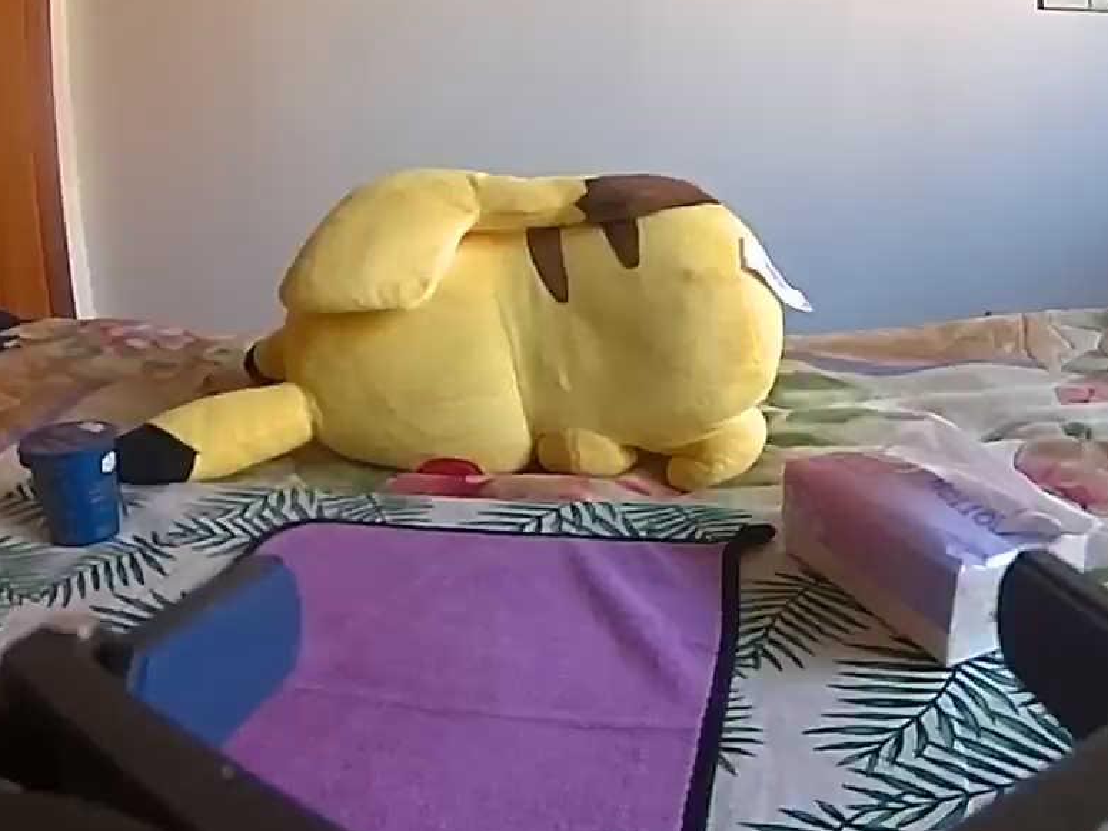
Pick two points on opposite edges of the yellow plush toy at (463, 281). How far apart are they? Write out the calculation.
True span ≈ 21.4 cm
Opposite edges: (461, 458), (465, 172)
Span in pixels = sqrt((465 - 461)^2 + (458 - 172)^2) = 286 px
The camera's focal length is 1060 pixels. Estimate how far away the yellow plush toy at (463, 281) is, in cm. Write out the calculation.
Depth = focal length * true span / span in pixels = 1060 * 21.4 / 286 = 79.3 cm
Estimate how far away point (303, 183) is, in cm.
186.4
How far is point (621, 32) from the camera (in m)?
1.731
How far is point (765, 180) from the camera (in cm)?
175.5
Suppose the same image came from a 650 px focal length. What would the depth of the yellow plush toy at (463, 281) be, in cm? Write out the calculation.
Depth = focal length * true span / span in pixels = 650 * 21.4 / 286 = 48.6 cm
